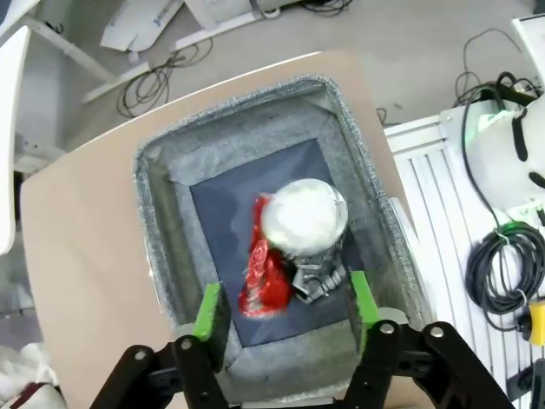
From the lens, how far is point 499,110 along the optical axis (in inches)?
16.53

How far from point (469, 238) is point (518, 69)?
131.2 cm

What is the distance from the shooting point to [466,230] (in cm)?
44.4

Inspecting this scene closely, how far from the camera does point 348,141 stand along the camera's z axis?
32.8 centimetres

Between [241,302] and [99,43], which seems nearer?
[241,302]

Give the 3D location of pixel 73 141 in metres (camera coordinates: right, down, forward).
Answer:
(-1.118, -0.356, 1.505)

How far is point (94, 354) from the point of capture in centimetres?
38.1

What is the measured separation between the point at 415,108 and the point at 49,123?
1.910 meters

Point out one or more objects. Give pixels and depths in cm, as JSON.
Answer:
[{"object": "red can", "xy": [260, 267], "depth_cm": 30.3}, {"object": "basket", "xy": [156, 223], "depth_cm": 30.3}]

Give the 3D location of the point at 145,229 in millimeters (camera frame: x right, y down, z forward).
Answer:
(-125, 24, 292)

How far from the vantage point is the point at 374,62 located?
1.253 m

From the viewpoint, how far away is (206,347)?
0.106 m

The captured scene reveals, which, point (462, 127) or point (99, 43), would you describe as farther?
point (99, 43)

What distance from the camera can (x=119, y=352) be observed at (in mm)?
374

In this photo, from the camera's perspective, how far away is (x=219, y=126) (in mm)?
328

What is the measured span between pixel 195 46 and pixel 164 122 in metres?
1.253

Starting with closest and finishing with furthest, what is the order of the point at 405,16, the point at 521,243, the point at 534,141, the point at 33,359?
the point at 534,141 → the point at 521,243 → the point at 33,359 → the point at 405,16

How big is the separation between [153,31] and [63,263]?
4.828 feet
